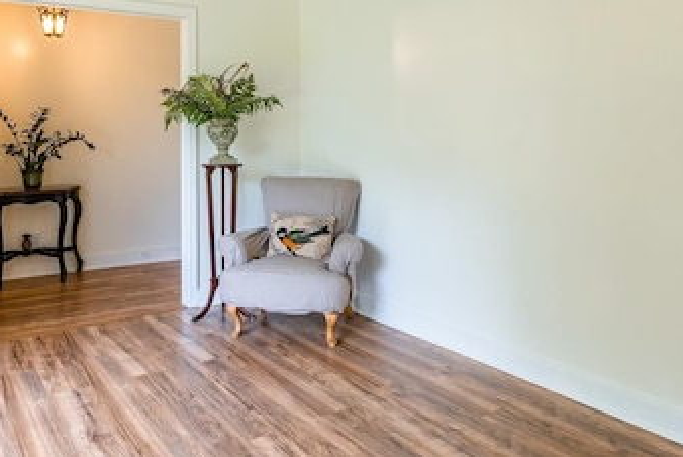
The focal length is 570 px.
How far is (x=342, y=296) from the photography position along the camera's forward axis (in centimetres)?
347

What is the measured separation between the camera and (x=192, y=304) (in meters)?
4.25

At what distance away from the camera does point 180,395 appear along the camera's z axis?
9.33 ft

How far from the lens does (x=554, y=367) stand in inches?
119

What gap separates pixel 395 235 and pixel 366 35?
4.60ft

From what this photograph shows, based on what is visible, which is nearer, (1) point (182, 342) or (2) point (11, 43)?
(1) point (182, 342)

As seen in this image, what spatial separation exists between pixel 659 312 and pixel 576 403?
2.00ft

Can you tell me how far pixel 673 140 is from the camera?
2.45 m

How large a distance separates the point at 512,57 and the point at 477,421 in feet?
5.94

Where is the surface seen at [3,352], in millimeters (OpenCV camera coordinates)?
(-1985, 710, 3294)

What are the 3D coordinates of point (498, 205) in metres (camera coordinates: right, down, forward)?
(0.85, -0.15, 3.18)

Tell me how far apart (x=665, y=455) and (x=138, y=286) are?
382 centimetres

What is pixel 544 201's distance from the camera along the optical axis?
2951mm

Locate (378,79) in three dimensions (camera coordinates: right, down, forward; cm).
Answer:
(25, -103, 381)

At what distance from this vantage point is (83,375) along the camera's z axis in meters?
3.03

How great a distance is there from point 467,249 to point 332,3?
2126 millimetres

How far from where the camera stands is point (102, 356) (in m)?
3.28

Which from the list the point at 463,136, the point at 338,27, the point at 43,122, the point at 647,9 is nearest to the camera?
the point at 647,9

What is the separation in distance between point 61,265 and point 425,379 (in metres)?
3.45

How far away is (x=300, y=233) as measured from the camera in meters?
3.83

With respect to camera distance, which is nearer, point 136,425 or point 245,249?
point 136,425

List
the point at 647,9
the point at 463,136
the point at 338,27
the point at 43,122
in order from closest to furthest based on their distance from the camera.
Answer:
the point at 647,9 < the point at 463,136 < the point at 338,27 < the point at 43,122

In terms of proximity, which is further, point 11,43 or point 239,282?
point 11,43
